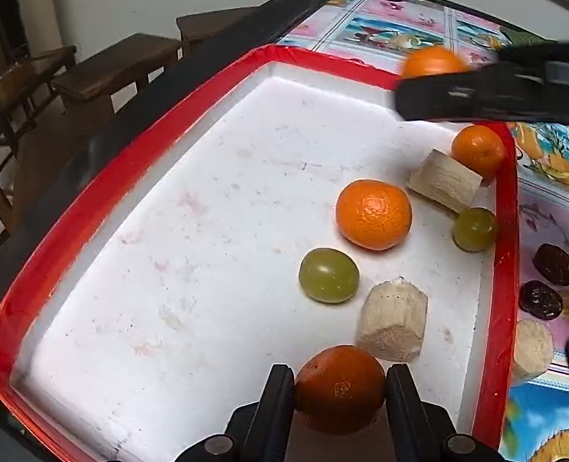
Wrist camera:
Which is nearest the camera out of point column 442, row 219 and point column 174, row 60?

Point column 442, row 219

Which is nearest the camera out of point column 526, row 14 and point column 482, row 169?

Point column 482, row 169

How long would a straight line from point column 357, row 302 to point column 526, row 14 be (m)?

1.429 m

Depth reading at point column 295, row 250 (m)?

0.181 m

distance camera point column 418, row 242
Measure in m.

0.187 m

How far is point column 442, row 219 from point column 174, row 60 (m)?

1.114 m

